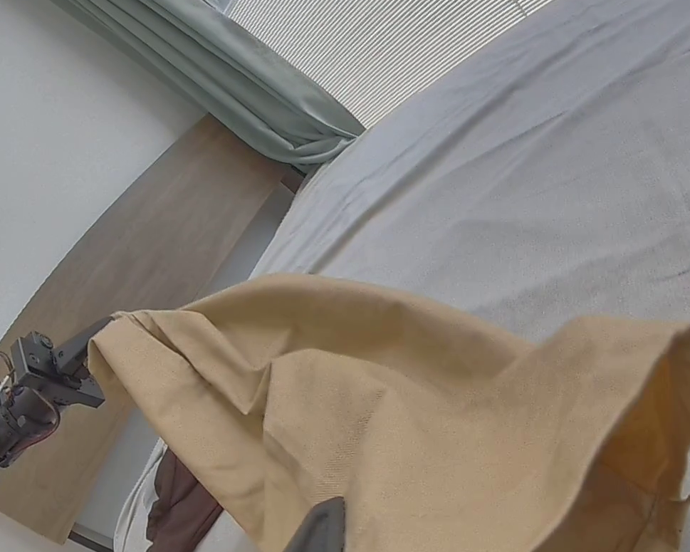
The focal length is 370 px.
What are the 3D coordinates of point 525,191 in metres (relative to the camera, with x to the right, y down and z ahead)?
(0.196, -0.094, 0.375)

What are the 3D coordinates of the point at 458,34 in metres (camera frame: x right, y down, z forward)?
(0.361, -0.781, 1.049)

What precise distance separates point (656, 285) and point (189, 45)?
57.87 inches

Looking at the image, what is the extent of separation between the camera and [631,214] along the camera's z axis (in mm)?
248

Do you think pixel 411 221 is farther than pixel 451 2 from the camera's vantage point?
No

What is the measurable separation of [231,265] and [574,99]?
1081mm

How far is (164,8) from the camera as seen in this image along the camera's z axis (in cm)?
105.8

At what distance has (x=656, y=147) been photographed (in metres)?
0.26

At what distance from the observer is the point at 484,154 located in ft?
1.64

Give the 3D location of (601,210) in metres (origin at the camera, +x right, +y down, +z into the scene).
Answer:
(0.219, -0.060, 0.277)

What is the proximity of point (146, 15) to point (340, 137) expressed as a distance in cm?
85.0

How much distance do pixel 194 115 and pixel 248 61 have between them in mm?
318

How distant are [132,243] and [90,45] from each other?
0.91 m

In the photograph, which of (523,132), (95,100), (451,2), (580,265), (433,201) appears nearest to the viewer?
(580,265)

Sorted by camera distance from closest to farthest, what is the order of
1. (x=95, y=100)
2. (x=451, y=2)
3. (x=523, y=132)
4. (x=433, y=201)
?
(x=523, y=132) < (x=433, y=201) < (x=451, y=2) < (x=95, y=100)

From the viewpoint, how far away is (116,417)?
82.0 cm

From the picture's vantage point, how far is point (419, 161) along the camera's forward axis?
2.216 ft

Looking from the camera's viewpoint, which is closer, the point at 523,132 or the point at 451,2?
the point at 523,132

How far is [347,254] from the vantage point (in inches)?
25.39

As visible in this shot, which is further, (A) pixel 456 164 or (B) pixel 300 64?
(B) pixel 300 64

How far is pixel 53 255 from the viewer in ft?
2.94

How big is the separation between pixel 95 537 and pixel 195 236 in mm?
928

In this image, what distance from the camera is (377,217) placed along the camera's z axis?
0.65 meters
